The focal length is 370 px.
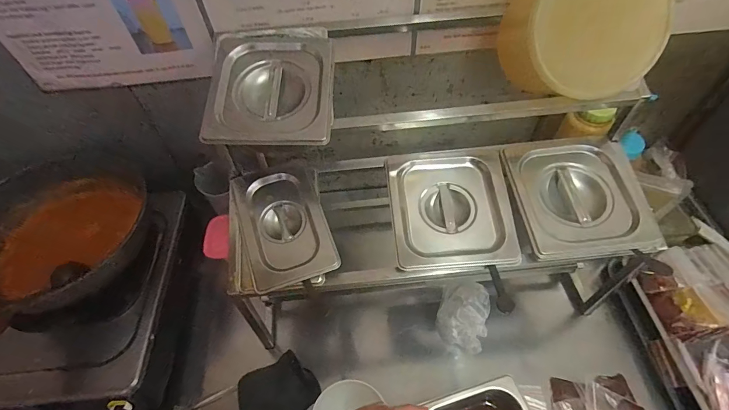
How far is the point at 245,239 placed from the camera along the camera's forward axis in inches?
19.13

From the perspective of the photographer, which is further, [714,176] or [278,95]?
[714,176]

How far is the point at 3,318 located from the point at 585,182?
31.45 inches

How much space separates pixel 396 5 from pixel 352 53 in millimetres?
96

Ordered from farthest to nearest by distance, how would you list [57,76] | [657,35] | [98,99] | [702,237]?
[702,237], [98,99], [57,76], [657,35]

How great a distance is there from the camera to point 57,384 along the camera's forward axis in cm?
57.4

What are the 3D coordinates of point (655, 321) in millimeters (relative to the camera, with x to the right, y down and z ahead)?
(477, 192, 607)

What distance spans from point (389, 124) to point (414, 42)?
0.164m

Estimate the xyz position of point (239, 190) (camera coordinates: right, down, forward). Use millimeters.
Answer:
(-177, -20, 515)

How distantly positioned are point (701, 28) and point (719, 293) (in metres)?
0.446

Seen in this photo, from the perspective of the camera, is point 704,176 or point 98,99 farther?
point 704,176

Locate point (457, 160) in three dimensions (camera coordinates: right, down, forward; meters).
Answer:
(0.130, -0.062, 0.521)

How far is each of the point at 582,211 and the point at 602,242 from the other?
0.164 feet

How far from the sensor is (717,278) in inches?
25.54

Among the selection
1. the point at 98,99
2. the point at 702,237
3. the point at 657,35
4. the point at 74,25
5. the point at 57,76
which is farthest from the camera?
the point at 702,237

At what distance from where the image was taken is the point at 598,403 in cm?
55.1

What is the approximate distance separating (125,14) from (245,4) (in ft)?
0.535

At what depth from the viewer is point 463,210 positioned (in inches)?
20.31

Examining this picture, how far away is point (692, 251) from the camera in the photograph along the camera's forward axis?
679 millimetres

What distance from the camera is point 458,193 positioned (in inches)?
20.55

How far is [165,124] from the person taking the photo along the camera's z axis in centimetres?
66.7

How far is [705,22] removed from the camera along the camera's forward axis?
2.048ft
